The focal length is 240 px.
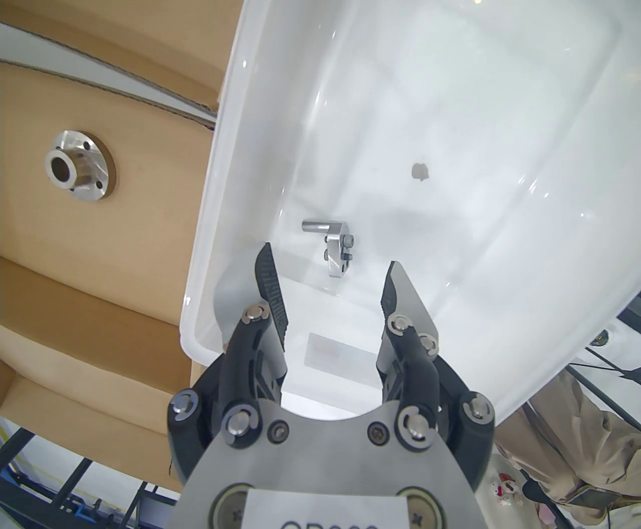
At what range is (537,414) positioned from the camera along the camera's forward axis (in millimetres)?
593

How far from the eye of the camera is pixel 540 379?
0.233 meters

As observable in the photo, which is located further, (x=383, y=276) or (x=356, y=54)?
(x=383, y=276)

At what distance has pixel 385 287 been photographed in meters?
0.117

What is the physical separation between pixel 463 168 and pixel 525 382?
244 mm

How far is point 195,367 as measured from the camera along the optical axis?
192 millimetres

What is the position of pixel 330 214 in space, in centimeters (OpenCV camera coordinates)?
(1.1, -4.0, 18.6)

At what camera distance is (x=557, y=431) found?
0.539 m

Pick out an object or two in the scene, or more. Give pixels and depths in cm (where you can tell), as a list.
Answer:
- small bracket (337,249): 17.0 cm
- flange (80,173): 16.6 cm
- clear tray (205,199)

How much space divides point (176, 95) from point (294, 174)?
88 mm

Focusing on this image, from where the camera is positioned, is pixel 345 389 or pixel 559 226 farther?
pixel 345 389

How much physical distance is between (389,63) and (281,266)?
0.160 m

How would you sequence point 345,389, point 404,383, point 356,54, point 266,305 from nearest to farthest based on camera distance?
point 404,383 → point 266,305 → point 356,54 → point 345,389

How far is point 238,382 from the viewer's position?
0.073 meters

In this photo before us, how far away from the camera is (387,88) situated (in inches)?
5.76

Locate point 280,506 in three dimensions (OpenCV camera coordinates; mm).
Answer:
(-8, 51, 48)

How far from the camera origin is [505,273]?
19.6 centimetres

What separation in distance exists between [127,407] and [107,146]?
11.11 inches
